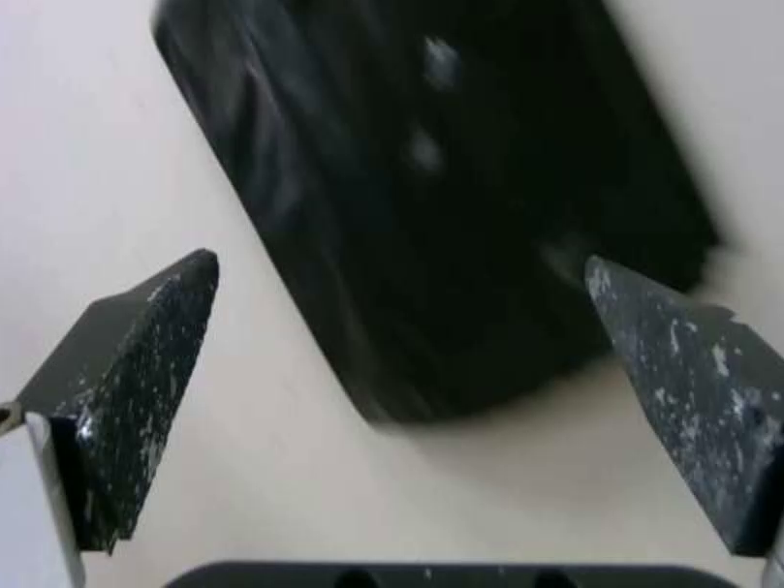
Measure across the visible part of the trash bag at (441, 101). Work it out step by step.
Actual span ~ 27.9 cm
Edges: (244, 206), (607, 14)
Apparent span = sqrt((607 - 244)**2 + (206 - 14)**2) = 411 px
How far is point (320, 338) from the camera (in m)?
0.416
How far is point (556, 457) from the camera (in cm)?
41.6
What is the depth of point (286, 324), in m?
0.480
